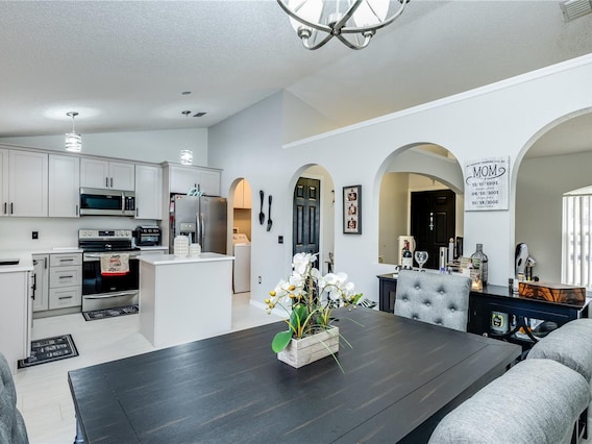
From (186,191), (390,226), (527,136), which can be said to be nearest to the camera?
(527,136)

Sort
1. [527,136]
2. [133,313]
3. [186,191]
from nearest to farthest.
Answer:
[527,136] → [133,313] → [186,191]

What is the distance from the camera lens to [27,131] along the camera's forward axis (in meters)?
4.66

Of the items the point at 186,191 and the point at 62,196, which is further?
the point at 186,191

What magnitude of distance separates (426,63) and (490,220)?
219 cm

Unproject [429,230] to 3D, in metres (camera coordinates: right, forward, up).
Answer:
(2.80, 7.14, -0.18)

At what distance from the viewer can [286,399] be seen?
1.11 metres

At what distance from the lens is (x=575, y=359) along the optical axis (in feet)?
3.12

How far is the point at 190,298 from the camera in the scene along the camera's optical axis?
370 cm

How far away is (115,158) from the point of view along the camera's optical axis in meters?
5.33

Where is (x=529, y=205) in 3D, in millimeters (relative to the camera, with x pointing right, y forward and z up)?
(3937, 5801, 273)

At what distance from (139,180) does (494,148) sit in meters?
5.14

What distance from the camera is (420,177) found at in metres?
7.32

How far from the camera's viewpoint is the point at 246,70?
3.97 meters

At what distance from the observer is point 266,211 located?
5378mm

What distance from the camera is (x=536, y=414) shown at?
619mm

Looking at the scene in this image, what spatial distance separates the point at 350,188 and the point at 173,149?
13.1 feet

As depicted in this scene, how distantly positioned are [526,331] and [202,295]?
3020mm

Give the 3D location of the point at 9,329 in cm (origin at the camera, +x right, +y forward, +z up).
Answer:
(-249, 284, -94)

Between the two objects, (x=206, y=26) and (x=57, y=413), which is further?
(x=206, y=26)

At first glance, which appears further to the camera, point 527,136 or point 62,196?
point 62,196

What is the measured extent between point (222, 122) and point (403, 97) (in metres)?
3.36

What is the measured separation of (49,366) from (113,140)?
154 inches
